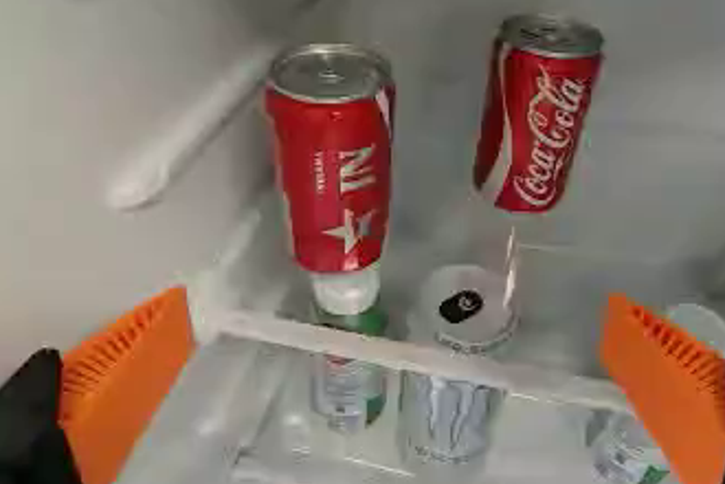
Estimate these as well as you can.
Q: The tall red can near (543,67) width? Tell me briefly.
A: Around 51 millimetres across.
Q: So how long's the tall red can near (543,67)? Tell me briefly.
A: I'd guess 109 millimetres.
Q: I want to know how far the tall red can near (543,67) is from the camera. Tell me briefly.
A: Estimated at 260 millimetres.
